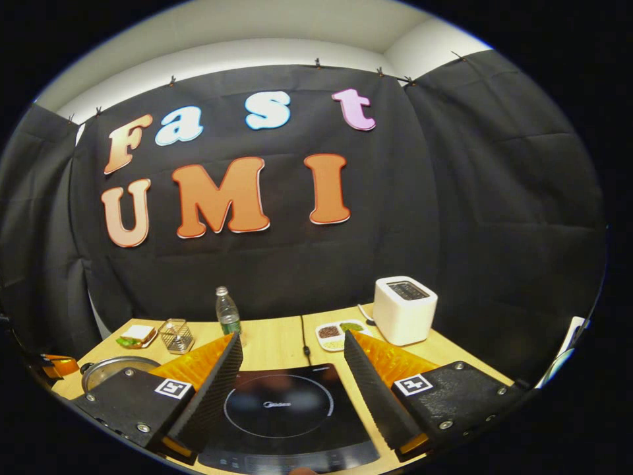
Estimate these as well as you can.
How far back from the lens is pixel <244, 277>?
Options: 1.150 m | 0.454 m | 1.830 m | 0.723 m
0.723 m
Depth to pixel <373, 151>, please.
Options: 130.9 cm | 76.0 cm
76.0 cm
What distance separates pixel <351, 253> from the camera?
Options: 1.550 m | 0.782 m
0.782 m
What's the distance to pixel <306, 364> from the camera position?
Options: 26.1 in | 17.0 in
17.0 in
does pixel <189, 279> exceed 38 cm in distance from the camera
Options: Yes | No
Yes
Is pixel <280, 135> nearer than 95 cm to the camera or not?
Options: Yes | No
Yes
